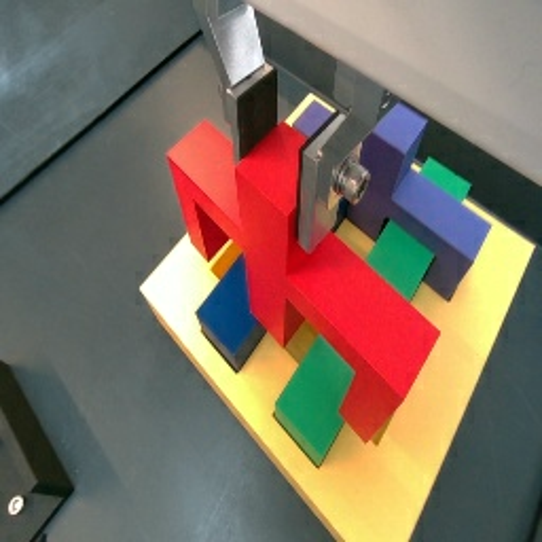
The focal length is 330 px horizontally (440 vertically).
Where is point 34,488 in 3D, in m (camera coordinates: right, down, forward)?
(-0.156, 0.110, 0.222)

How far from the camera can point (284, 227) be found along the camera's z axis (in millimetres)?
135

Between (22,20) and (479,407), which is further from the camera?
(22,20)

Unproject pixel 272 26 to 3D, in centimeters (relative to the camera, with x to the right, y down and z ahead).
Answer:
(0.9, -23.8, 42.5)

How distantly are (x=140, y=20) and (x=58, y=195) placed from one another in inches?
8.21

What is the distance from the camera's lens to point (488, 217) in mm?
279

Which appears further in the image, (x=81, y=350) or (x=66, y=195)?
(x=66, y=195)

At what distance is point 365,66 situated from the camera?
75 millimetres

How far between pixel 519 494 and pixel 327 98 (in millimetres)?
351

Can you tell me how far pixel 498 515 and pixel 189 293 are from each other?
10.42 inches

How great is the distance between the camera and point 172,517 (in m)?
0.253

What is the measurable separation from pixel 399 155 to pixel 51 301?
331 millimetres

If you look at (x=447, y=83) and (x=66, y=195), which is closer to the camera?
(x=447, y=83)

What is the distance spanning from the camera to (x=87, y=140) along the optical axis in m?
0.412

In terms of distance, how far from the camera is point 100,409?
0.937 ft

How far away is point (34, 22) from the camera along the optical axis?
38.5cm

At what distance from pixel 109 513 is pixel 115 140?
1.023 ft

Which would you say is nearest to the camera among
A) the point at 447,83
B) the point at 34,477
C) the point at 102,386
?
the point at 447,83

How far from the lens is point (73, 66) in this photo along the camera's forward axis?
404mm

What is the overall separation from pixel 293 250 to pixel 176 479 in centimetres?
19.4

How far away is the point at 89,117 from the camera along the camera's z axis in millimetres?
415

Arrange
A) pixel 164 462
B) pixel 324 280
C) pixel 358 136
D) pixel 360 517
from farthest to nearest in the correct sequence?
pixel 164 462, pixel 360 517, pixel 324 280, pixel 358 136

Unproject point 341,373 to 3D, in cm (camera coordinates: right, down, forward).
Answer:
(4.8, 4.8, 20.6)
